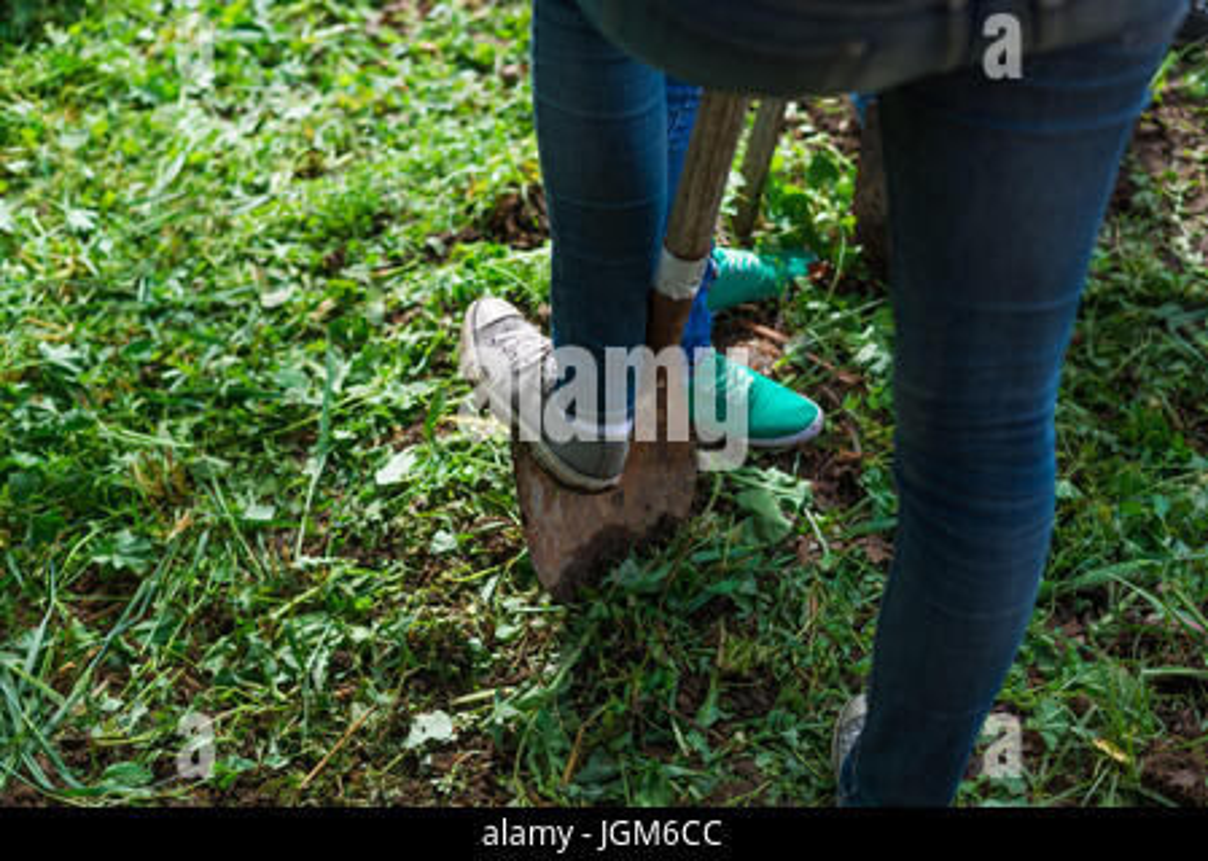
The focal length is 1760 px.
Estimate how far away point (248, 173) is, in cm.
271.7
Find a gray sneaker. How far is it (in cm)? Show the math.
Pixel: (525, 391)
Edge pixels: (469, 310), (601, 488)
Span in the image = sqrt((601 - 469)^2 + (488 - 310)^2) = 222 px
Actual span: about 26.5 cm
Distance from the camera = focal length * actual span / span in the image = 1760 * 26.5 / 222 = 210.1 cm
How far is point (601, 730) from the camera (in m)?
1.967
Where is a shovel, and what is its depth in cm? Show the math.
Pixel: (657, 458)
Edge pixels: (571, 598), (738, 98)
Span in the image = sqrt((738 - 571)^2 + (598 - 98)^2) = 527 px
Actual span: about 62.4 cm
Distance from the camera = focal length * actual span / span in the image = 1760 * 62.4 / 527 = 208.4 cm
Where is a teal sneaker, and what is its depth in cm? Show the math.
Pixel: (762, 404)
Edge pixels: (692, 380), (819, 431)
Span in the image = sqrt((819 - 692)^2 + (431 - 380)^2) = 137 px
Actual span: about 17.4 cm
Distance from the camera = focal length * actual span / span in the image = 1760 * 17.4 / 137 = 223.5 cm
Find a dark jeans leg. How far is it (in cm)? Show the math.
Pixel: (983, 380)
Edge pixels: (913, 800), (1037, 57)
Span in the image = sqrt((1037 - 913)^2 + (800 - 57)^2) = 753 px
Actual span: about 61.8 cm
Distance from the camera = focal length * actual span / span in the image = 1760 * 61.8 / 753 = 144.4 cm
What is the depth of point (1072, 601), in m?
2.094
